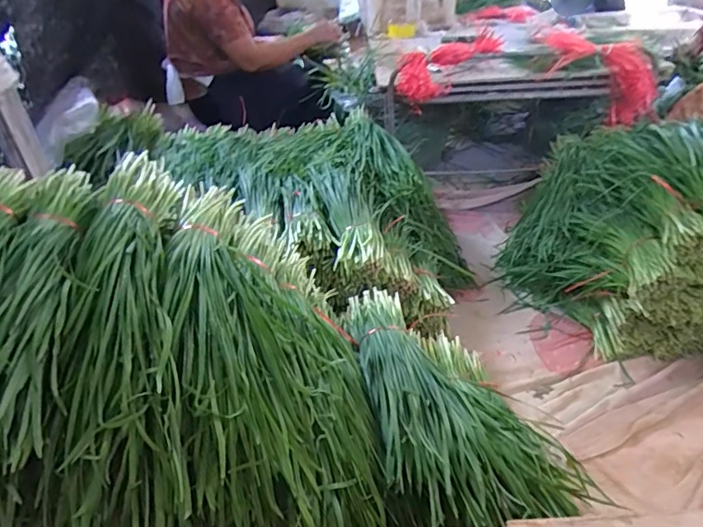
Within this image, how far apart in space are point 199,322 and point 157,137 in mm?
1089

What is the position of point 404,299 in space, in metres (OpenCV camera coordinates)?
(0.113, 0.077, 1.044)

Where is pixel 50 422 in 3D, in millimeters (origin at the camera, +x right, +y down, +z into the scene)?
(-307, 163, 498)

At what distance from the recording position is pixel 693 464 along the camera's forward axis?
857 millimetres

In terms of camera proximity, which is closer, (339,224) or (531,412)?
(531,412)

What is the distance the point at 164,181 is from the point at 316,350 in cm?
35.8

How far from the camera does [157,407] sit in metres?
0.508

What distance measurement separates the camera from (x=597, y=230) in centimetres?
107.9

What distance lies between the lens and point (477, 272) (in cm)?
135.1

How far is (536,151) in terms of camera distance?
187.7 centimetres

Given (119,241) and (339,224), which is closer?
(119,241)

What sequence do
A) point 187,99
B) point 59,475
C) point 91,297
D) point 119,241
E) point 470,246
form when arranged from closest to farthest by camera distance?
1. point 59,475
2. point 91,297
3. point 119,241
4. point 470,246
5. point 187,99

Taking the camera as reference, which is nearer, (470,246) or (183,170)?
(183,170)

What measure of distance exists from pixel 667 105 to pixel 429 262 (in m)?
1.035

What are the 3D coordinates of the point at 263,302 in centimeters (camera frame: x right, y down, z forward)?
(-12.7, 5.6, 70.4)

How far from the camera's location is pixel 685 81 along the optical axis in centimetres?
156.1

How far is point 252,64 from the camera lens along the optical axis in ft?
5.225

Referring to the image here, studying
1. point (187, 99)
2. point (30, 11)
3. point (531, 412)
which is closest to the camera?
point (531, 412)

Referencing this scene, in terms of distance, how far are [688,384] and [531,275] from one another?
404 mm

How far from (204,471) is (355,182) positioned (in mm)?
777

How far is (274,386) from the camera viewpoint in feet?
1.966

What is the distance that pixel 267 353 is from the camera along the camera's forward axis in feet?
2.042

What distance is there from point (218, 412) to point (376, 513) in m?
0.248
